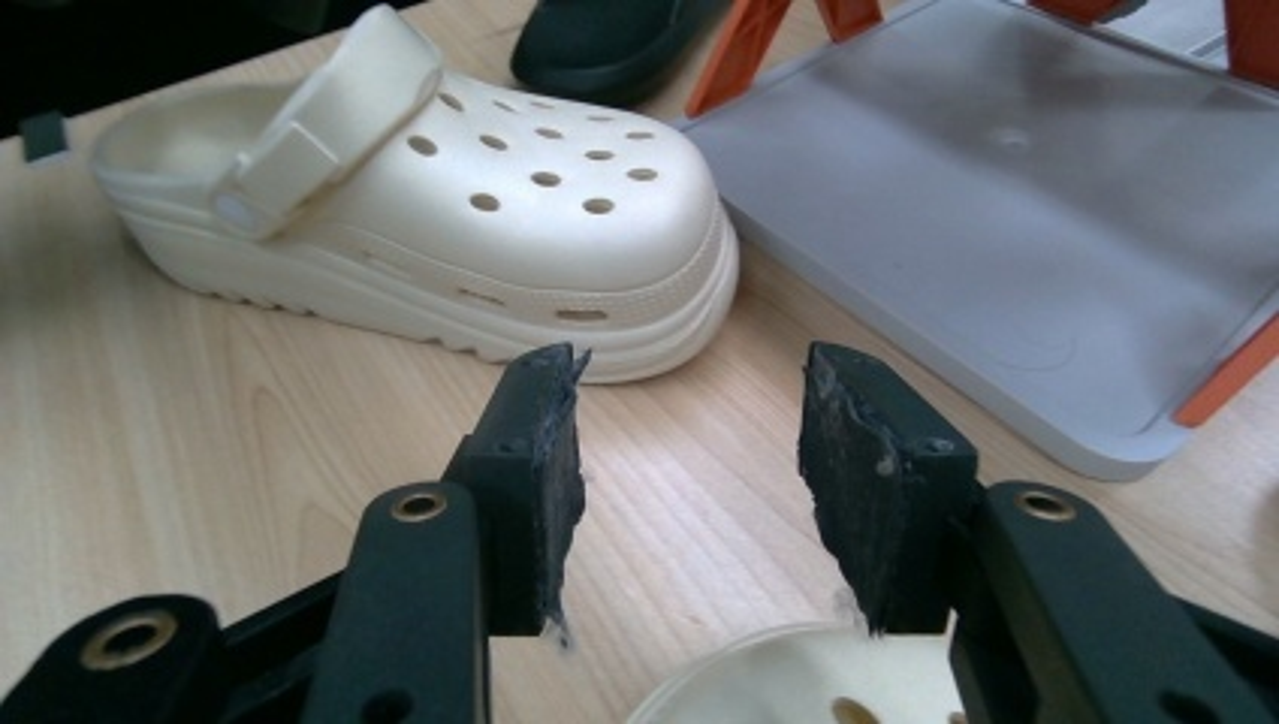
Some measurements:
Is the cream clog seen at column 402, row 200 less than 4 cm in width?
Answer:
No.
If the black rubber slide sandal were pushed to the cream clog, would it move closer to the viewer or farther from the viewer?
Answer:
Closer.
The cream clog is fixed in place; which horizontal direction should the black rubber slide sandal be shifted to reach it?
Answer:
Left.
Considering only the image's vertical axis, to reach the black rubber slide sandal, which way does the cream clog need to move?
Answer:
Up.
